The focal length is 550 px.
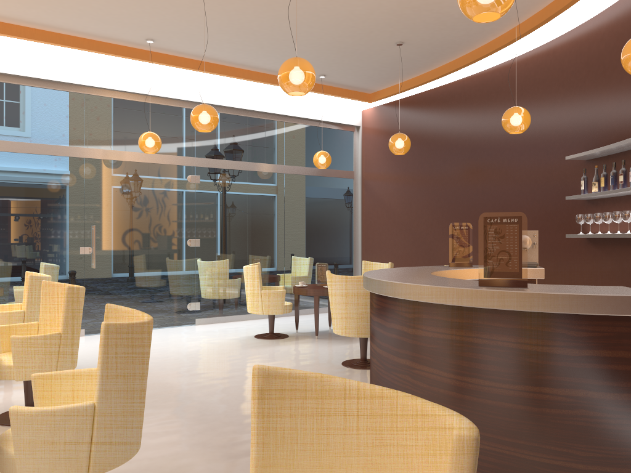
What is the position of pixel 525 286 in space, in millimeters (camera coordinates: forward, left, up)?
(2974, -1142, -270)

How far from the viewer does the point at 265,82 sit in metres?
8.74

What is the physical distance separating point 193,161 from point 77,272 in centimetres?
239

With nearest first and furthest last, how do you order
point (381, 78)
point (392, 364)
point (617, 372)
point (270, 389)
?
point (270, 389)
point (617, 372)
point (392, 364)
point (381, 78)

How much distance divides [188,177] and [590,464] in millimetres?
7027

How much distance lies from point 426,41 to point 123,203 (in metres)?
4.82

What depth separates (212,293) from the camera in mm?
8753

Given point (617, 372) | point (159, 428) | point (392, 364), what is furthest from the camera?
point (159, 428)

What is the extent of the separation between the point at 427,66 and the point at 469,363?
21.0ft

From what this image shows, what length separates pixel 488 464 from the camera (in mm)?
2919

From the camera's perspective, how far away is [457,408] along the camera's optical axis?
3.04 m

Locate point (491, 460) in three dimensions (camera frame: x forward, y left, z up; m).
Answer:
(2.91, -0.94, -1.20)

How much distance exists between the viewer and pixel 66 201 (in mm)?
7522

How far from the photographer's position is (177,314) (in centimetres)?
843

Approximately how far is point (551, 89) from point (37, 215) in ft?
22.4

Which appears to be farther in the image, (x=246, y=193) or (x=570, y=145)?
(x=246, y=193)

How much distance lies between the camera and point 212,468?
10.6 feet

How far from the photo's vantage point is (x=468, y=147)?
8199mm

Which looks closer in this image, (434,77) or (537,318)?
(537,318)

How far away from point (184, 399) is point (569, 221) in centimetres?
472

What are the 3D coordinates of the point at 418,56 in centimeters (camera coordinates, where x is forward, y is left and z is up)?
(790, -149, 261)

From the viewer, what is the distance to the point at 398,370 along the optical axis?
345 centimetres

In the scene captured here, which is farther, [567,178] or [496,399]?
[567,178]
